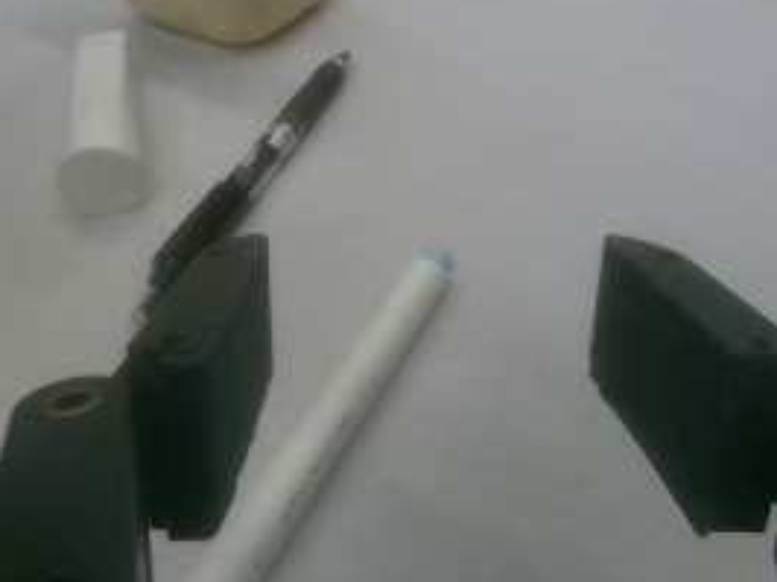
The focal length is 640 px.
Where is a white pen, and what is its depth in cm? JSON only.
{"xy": [343, 413], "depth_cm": 15.1}
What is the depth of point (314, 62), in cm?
27.7
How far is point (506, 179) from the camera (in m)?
0.22
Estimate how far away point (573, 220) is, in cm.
20.8
